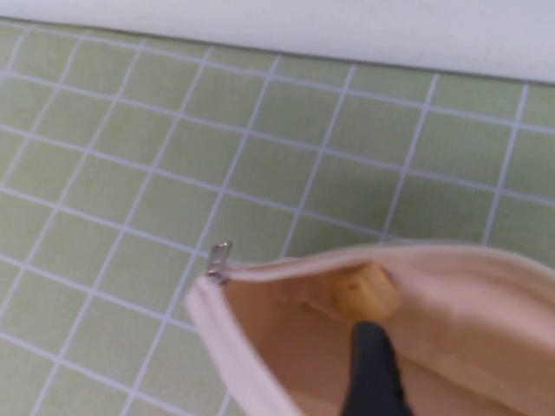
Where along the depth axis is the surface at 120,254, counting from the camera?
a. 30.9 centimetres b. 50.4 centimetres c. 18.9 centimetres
a.
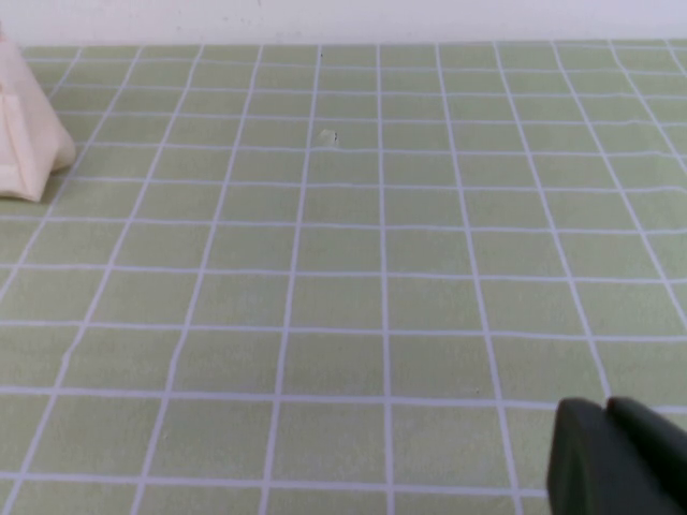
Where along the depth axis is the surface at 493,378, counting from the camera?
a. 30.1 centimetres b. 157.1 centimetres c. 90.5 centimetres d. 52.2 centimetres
a.
